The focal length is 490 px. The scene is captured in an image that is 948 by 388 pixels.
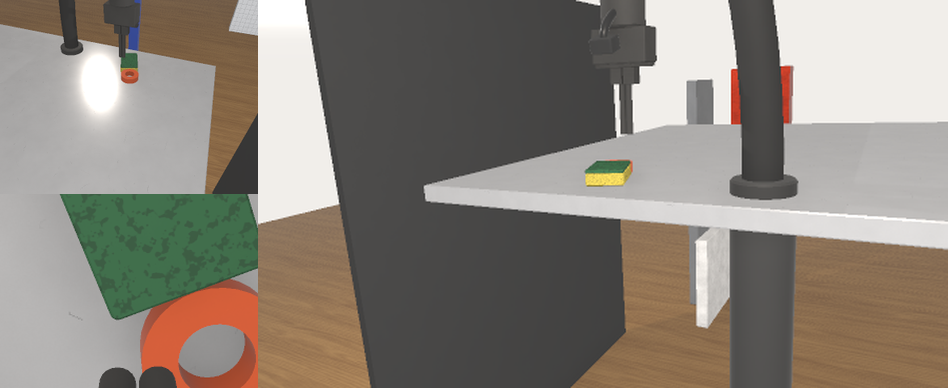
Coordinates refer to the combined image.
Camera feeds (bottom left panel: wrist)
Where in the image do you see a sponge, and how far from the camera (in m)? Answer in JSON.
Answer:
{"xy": [154, 209], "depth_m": 0.177}

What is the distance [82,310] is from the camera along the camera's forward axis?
0.214 meters

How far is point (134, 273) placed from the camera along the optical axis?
0.599 feet

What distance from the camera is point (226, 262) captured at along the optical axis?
0.598ft

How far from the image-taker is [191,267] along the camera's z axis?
182 mm
